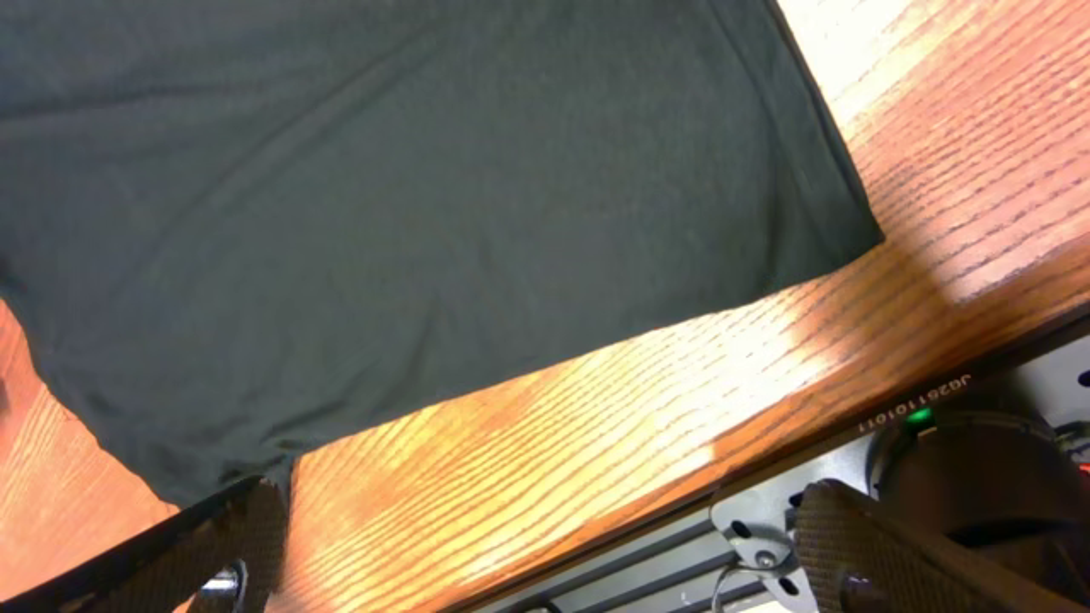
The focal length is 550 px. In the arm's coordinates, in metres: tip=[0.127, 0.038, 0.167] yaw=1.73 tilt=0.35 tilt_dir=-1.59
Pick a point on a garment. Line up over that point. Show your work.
Garment: pixel (361, 201)
Where the gripper would land: (677, 248)
Error right in the image: about -0.176 m
Error up in the image: about 0.009 m
Image right, in the arm's axes = (cos(yaw), sin(yaw)) = (cos(1.73), sin(1.73)) = (-0.159, 0.987)
Image up, in the arm's axes = (-sin(yaw), cos(yaw)) = (-0.987, -0.159)
Move = error right * image right + error up * image up = -0.176 * (-0.159, 0.987) + 0.009 * (-0.987, -0.159) = (0.019, -0.175) m
Target = tip + move = (0.127, 0.038) + (0.019, -0.175) = (0.146, -0.137) m
Length of the move = sqrt(0.019^2 + (-0.175)^2) = 0.176 m
Lined up to begin with (within 0.02 m)? 0.176 >= 0.02, so no
